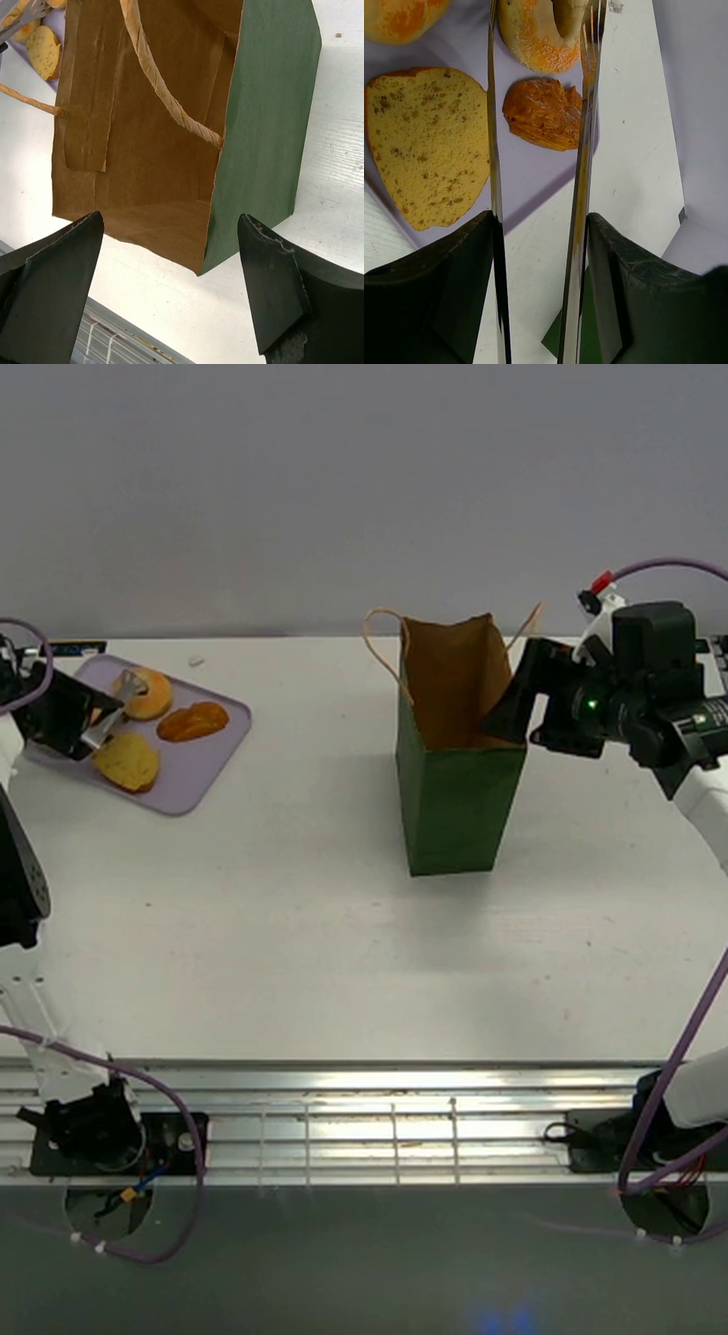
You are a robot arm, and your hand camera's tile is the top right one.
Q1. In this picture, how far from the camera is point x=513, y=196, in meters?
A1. 0.298

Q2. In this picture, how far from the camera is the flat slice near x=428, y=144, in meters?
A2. 0.182

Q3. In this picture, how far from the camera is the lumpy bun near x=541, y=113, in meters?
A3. 0.243

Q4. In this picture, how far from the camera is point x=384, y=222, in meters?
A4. 0.214

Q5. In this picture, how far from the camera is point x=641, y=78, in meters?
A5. 0.382

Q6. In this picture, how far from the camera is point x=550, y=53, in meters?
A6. 0.217

